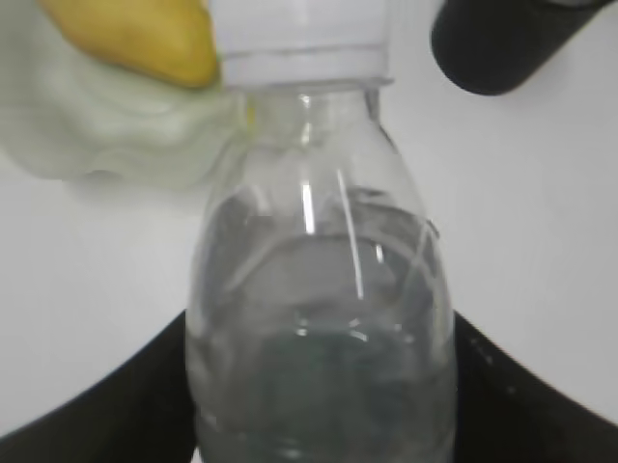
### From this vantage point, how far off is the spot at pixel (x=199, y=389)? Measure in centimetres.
Somewhere near 10.4 centimetres.

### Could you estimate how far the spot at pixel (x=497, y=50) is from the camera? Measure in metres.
0.287 metres from the camera.

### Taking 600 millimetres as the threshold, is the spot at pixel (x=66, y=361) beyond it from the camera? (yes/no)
no

